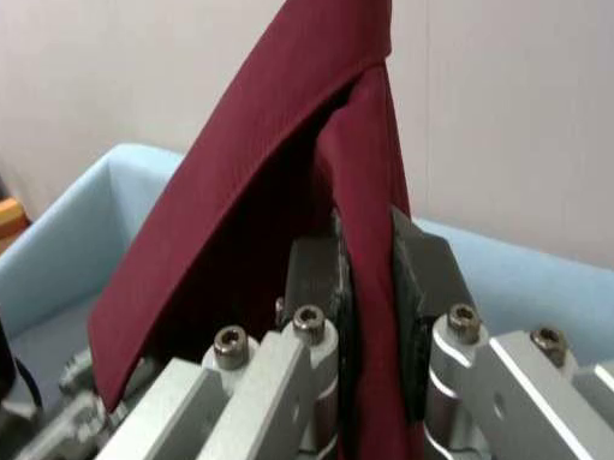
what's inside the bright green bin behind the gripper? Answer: the bin behind the gripper is light blue, not bright green, and the cloth and gripper block much of the view into it.
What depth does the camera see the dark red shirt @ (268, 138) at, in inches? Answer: About 5.2 inches.
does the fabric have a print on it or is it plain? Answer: it looks plain, with no print on the part you can see.
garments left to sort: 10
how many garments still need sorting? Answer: 10 garments
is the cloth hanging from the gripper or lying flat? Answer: hanging from the gripper
